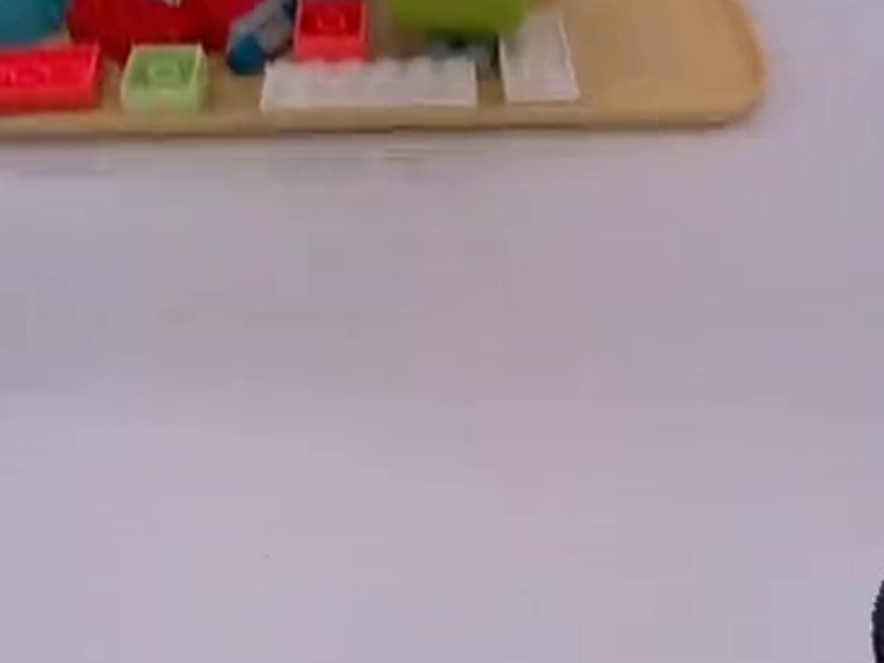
**Question:** Suppose a fan blew on the tan tray located at column 657, row 6 from the side that faces the centre of the picture. Which way would it get pushed, left or right?
**Answer:** Right.

**Question:** Starting from the middle of the photo, should the arm slide left or right to touch the tan tray located at column 657, row 6?
**Answer:** Right.

